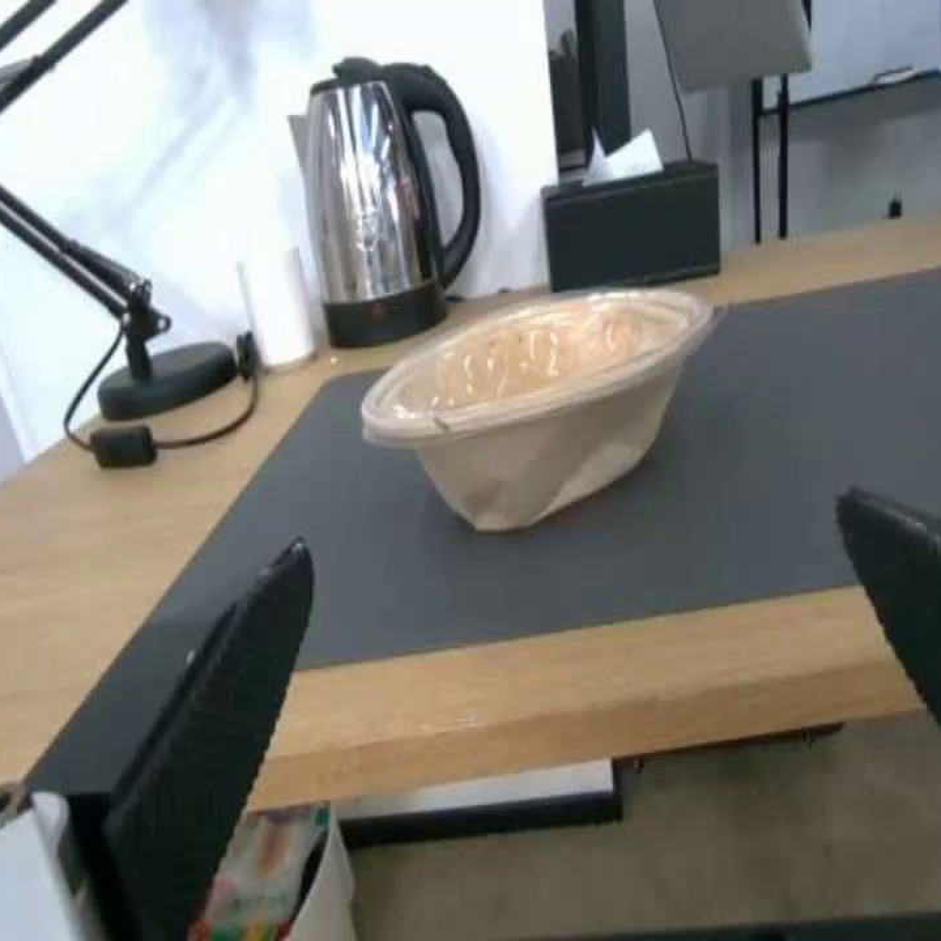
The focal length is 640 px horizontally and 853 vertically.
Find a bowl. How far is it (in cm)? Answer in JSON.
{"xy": [529, 407], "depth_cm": 29.0}
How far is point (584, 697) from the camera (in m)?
0.248
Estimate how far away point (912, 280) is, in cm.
59.5
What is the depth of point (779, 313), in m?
0.586
